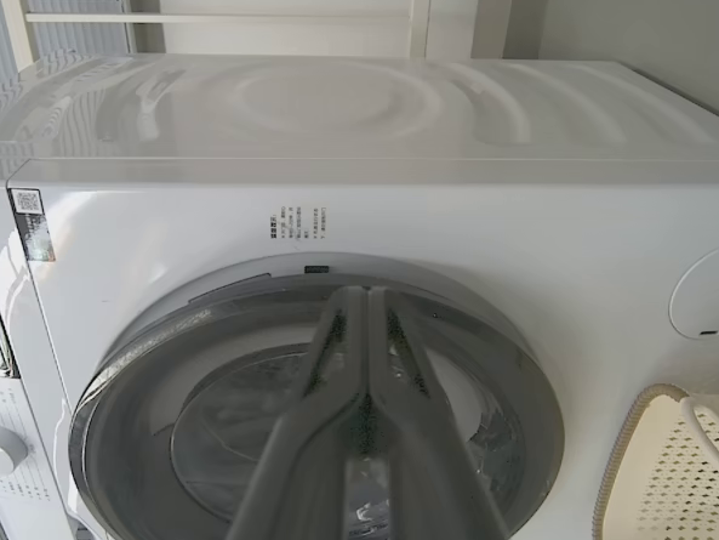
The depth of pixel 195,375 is 53 cm.
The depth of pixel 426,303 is 46 cm.
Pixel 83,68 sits 66 cm from the camera.
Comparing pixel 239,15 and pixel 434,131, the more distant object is pixel 239,15.
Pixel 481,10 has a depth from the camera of 112 cm.
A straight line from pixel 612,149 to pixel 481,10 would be 73 cm long.
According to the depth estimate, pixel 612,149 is 52 cm from the camera.
